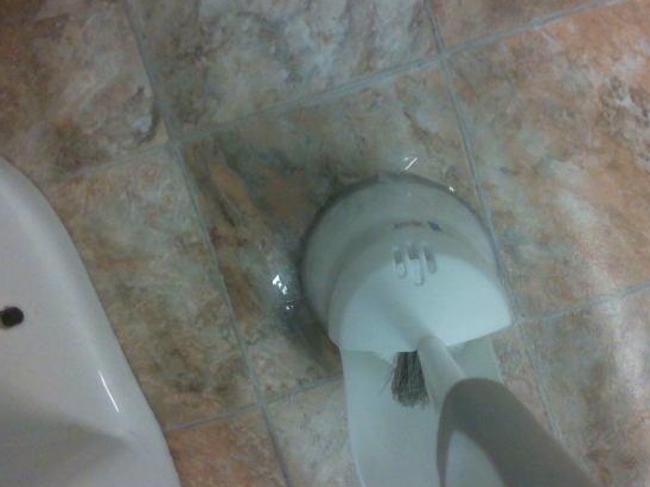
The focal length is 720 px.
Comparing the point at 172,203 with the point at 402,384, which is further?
the point at 172,203

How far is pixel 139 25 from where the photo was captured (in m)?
0.491

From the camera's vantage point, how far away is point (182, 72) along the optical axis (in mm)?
495

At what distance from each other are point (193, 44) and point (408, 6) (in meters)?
0.148

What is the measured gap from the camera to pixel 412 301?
336 mm

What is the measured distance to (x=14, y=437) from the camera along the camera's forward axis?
1.675 feet

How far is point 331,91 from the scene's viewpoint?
49.5 centimetres

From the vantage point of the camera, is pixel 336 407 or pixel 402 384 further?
pixel 336 407

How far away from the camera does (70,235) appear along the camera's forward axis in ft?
1.691

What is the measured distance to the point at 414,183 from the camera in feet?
1.619

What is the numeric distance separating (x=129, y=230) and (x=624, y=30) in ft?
1.204

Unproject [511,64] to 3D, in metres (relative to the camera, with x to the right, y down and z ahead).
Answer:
(0.127, -0.122, 0.487)

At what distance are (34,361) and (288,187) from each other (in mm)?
212

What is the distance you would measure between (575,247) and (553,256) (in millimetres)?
17

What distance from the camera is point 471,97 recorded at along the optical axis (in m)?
0.492

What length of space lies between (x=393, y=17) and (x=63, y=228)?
272mm

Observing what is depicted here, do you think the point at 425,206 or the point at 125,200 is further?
the point at 125,200

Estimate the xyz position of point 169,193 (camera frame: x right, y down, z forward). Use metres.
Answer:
(-0.110, -0.035, 0.509)

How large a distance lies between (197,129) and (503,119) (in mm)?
212

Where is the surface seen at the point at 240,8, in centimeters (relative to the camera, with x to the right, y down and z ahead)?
(-5.7, -15.9, 48.8)

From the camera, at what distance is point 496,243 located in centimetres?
50.7
